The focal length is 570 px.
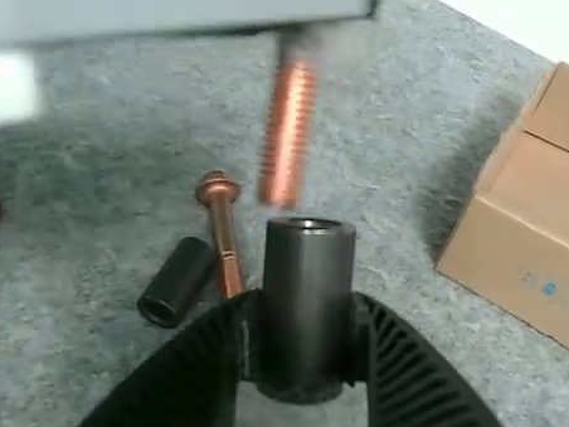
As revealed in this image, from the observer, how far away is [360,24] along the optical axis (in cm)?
42.1

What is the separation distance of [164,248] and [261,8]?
0.611ft

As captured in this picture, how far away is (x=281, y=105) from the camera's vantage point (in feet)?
0.355

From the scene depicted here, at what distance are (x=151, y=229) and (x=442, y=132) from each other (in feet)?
0.610

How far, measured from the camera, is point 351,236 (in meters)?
0.120

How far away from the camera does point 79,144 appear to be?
0.940 feet

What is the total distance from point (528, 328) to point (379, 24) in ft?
0.879

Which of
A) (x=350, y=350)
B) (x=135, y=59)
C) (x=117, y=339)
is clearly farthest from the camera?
(x=135, y=59)

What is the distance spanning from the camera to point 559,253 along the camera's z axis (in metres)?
0.218

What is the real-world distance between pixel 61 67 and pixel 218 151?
4.19 inches

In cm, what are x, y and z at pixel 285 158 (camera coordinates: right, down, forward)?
(0.0, -1.1, 10.8)

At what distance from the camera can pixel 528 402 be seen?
0.728 ft

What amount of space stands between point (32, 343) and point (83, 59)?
0.603 feet

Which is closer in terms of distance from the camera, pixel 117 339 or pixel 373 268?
pixel 117 339

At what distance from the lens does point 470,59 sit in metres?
0.411

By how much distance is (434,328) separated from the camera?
240mm

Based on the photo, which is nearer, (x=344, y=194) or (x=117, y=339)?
(x=117, y=339)

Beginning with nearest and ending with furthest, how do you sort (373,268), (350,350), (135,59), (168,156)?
(350,350) → (373,268) → (168,156) → (135,59)

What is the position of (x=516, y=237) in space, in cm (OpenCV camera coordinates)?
(9.4, 1.0, 22.5)

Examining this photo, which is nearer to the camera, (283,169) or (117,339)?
(283,169)

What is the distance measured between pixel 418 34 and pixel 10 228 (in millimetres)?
315

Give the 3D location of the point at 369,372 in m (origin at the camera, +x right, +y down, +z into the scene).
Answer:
(0.015, 0.028, 0.102)

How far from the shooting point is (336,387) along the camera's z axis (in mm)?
118
